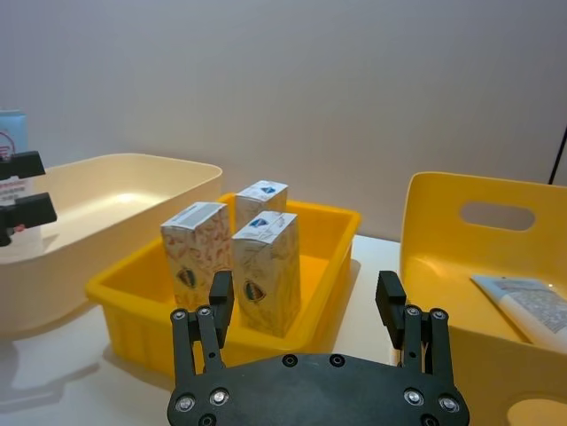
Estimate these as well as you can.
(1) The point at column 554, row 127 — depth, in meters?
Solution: 0.39 meters.
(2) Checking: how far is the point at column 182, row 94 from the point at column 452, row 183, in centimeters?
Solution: 42 centimeters.
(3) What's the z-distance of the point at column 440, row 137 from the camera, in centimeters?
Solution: 44 centimeters.
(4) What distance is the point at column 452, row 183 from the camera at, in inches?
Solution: 16 inches.
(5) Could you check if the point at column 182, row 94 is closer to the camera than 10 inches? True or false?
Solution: False.
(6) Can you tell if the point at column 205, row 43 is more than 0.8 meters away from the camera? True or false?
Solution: False.
